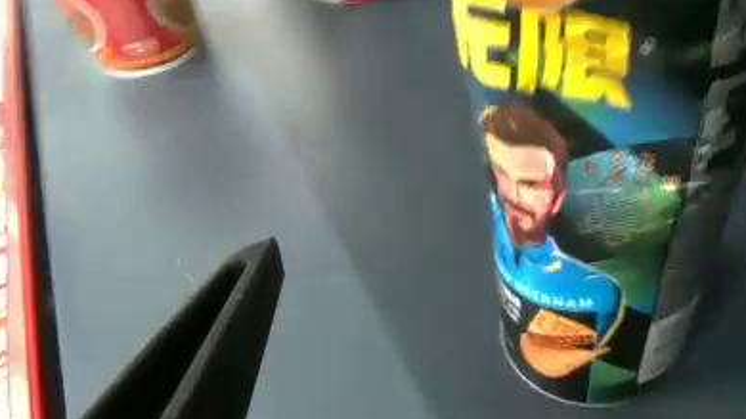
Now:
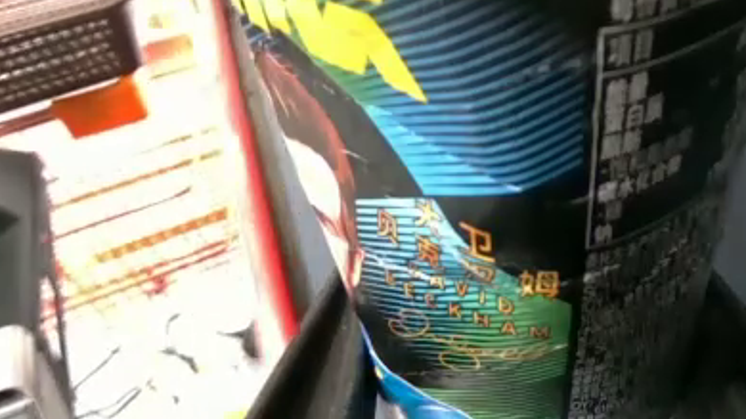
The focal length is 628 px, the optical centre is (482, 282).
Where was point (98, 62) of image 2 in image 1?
out of view
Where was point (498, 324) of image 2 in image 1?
moved
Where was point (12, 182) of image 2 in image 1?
out of view
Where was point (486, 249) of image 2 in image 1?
moved
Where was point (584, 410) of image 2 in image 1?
on the gripper
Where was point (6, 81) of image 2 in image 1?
out of view
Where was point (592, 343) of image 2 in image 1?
on the gripper
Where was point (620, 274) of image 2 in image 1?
on the gripper
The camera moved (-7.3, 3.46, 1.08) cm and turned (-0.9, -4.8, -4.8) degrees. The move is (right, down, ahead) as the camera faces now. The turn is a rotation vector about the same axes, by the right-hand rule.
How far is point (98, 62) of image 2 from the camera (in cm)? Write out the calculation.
Same point in image 1: out of view, so can't triangulate
Depth ≈ 57.0 cm
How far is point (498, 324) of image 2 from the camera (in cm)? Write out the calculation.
Same point in image 1: it moved, so can't triangulate
Depth ≈ 7.9 cm
